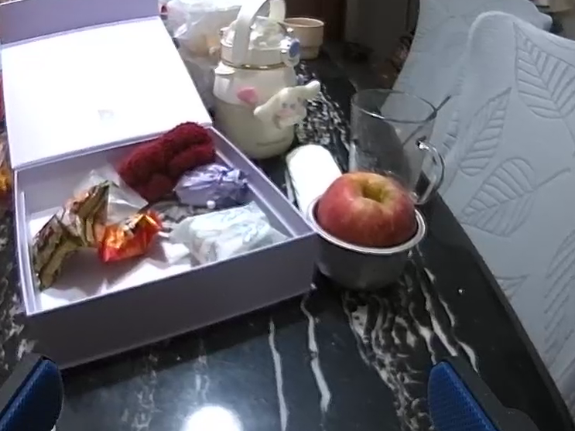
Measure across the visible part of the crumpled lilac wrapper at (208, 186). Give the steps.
True span ~ 6.9 cm
Edges: (175, 192), (246, 180)
Span in the image = sqrt((246 - 175)**2 + (192 - 180)**2) = 72 px
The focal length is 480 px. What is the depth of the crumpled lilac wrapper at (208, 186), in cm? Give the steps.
Distance = focal length * true span / span in the image = 480 * 6.9 / 72 = 46.0 cm
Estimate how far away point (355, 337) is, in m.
0.344
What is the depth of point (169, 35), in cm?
60.4
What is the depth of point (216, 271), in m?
0.330
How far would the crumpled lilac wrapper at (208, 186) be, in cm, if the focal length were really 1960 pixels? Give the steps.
Distance = focal length * true span / span in the image = 1960 * 6.9 / 72 = 187.8 cm
